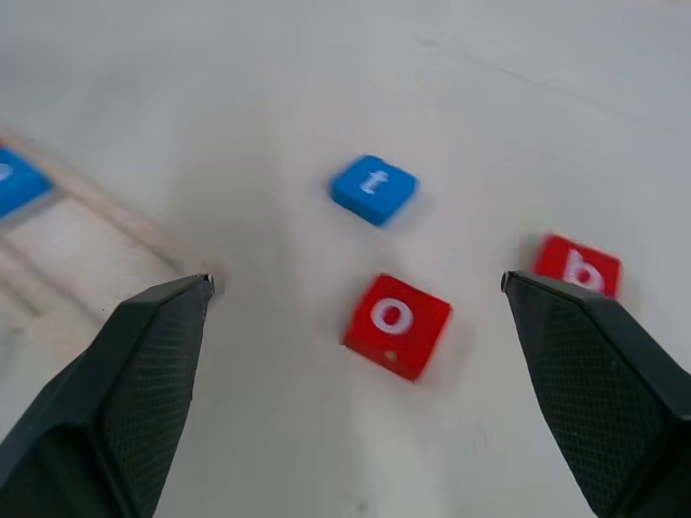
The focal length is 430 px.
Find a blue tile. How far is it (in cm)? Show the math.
Location: (373, 188)
Opposite edges: (345, 171), (401, 205)
Size in pixels = √((401 - 345)² + (205 - 171)²) = 66 px
Real size ≈ 3.2 cm
Depth = focal length · real size / size in pixels = 430 · 3.2 / 66 = 20.8 cm
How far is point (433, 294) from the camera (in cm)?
17.1
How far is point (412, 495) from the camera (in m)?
0.13
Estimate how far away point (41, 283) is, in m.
0.17
